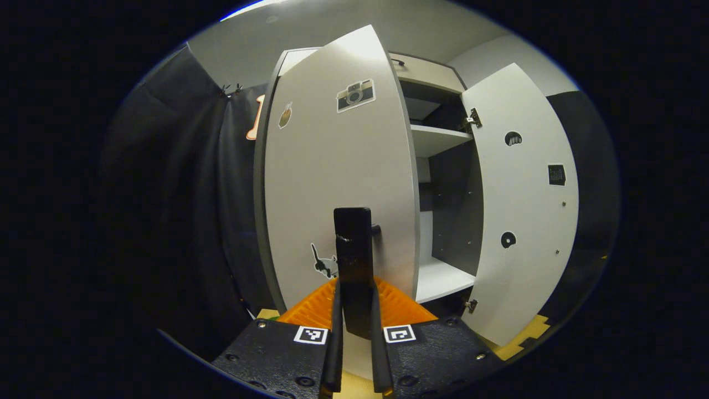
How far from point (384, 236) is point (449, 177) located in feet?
1.51

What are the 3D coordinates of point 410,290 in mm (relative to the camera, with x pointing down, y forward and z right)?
(90, 136, 51)

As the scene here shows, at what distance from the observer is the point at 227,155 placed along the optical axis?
0.65 metres

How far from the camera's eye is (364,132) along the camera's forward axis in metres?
0.16

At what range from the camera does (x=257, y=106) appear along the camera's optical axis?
2.212ft

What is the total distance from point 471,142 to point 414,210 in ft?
1.27

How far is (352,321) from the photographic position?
0.419ft

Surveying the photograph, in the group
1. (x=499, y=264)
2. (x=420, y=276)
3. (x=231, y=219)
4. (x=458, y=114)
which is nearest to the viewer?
(x=499, y=264)

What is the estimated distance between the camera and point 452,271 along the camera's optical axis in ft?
1.49

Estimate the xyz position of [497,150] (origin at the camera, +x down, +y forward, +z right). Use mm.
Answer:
(-126, 271, 307)

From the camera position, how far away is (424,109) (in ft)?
1.61

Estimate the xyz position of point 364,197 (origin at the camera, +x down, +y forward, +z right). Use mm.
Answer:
(-5, 161, 9)

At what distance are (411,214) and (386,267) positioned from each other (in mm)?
59

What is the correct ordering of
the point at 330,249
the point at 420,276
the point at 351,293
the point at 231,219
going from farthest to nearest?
1. the point at 231,219
2. the point at 420,276
3. the point at 330,249
4. the point at 351,293

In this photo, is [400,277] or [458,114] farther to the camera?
[458,114]

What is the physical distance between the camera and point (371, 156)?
6.18 inches

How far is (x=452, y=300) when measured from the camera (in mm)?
444

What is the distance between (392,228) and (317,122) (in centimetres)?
16.3

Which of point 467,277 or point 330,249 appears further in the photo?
point 467,277

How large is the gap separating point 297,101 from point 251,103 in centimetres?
75.1

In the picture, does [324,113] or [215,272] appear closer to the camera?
[324,113]

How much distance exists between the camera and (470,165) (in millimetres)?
386
